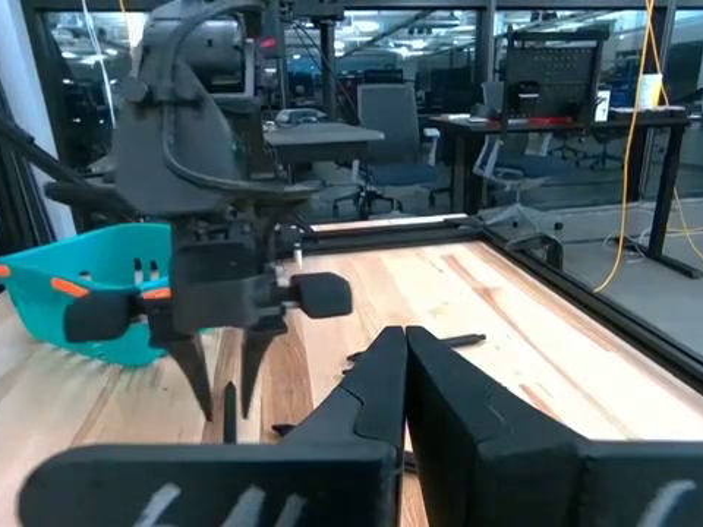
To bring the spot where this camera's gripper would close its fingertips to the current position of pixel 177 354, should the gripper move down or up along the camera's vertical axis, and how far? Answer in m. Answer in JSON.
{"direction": "down", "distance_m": 0.040}

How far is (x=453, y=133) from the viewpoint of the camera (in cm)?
274.1

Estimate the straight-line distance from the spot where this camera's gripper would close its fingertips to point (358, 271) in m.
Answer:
0.61

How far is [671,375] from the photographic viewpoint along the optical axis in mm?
434

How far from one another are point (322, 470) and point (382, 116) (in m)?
3.40

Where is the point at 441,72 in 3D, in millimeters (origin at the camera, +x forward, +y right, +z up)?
(3790, 721, 1529)

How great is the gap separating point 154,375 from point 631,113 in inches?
115.07

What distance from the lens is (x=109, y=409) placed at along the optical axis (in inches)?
16.07

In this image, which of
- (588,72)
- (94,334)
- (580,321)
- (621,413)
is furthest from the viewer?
(588,72)

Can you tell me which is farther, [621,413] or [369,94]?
[369,94]

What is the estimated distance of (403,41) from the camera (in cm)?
377.1

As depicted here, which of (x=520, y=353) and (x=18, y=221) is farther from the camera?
(x=18, y=221)

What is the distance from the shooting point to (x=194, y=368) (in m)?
0.32

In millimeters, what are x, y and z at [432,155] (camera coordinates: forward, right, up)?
(3385, 579, 767)

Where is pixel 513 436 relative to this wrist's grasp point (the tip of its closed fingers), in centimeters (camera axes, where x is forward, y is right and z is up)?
(-5.0, 0.8, -0.3)

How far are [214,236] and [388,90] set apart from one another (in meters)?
3.21

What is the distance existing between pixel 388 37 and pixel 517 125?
180.8 cm

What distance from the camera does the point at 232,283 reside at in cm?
26.3

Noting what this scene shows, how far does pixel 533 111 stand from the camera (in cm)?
242.7

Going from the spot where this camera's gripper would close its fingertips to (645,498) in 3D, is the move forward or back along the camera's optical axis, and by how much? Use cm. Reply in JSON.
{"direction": "back", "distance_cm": 7.4}

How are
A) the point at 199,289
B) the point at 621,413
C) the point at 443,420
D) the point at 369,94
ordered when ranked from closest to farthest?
1. the point at 443,420
2. the point at 199,289
3. the point at 621,413
4. the point at 369,94

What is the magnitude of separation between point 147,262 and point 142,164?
1.370ft

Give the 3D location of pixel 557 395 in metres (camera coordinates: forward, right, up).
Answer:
(0.410, 0.179, -0.116)

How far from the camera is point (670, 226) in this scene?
151.99 inches

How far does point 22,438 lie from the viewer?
0.37 m

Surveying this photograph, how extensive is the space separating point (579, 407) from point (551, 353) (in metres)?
0.09

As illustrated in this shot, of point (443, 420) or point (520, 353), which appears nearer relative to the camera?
point (443, 420)
